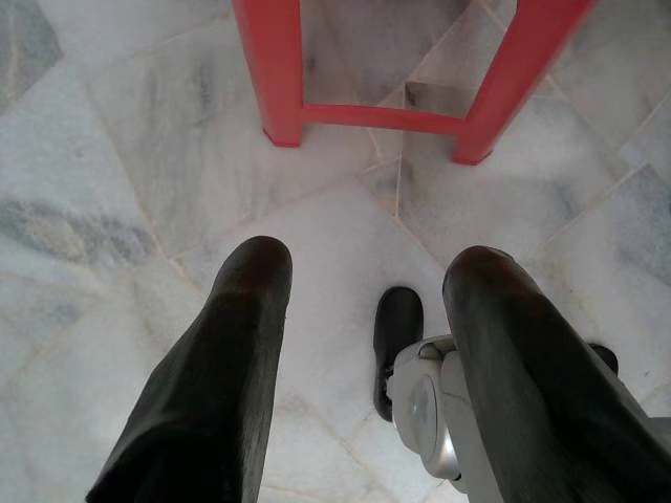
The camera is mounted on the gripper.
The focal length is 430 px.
camera depth of the point at 610,277: 636 mm.
distance from the point at 107,262 to the point at 610,277: 756 mm.
lens-to-point at 652,112 distance: 633 mm.
distance between the point at 652,112 and the point at 277,458: 759 mm.
the point at 107,262 z-depth: 641 mm.
the point at 156,42 camera range: 644 mm.
